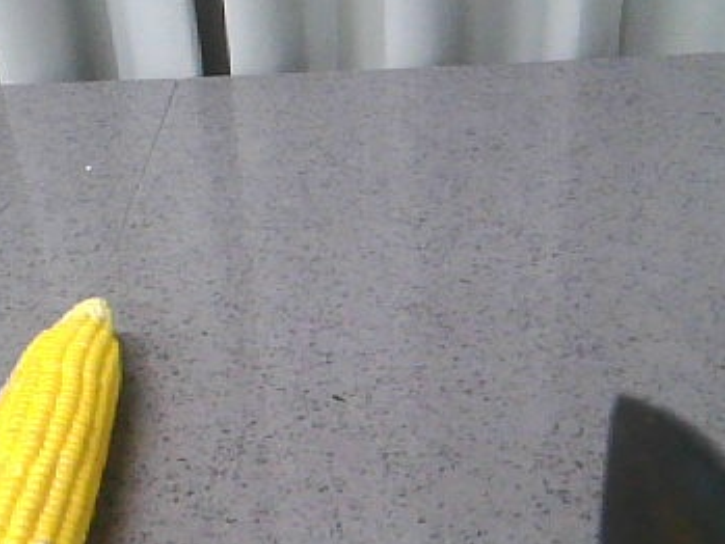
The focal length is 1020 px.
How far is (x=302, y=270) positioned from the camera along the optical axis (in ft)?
1.710

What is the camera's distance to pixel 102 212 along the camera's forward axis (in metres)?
0.578

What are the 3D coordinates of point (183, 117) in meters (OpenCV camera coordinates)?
(-0.121, -0.105, 0.682)

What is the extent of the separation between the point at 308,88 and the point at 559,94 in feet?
0.559

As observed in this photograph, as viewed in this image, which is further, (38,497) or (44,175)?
(44,175)

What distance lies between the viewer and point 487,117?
2.182 ft

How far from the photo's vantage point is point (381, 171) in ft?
1.993

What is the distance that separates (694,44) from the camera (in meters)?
0.753

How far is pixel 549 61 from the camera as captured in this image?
746 mm

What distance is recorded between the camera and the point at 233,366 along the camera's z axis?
0.458 meters

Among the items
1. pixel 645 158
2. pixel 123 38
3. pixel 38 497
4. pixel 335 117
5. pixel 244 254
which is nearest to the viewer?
pixel 38 497

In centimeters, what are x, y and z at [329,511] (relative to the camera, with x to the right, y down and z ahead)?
(-1.3, 8.9, 38.6)

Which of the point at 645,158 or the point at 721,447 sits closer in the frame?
the point at 721,447

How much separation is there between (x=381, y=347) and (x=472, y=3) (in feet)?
1.174

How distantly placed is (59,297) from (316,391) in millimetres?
153

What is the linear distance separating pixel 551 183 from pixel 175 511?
11.95 inches

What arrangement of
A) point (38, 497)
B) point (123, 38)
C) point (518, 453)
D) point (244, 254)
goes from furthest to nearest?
1. point (123, 38)
2. point (244, 254)
3. point (518, 453)
4. point (38, 497)

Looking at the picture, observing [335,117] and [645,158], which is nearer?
[645,158]

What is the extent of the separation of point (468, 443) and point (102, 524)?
146 millimetres

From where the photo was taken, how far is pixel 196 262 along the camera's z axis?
531mm

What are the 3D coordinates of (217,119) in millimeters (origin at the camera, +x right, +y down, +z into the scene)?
(-97, -102, 677)

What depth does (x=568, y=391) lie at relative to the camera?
441 mm

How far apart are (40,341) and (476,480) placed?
0.184m
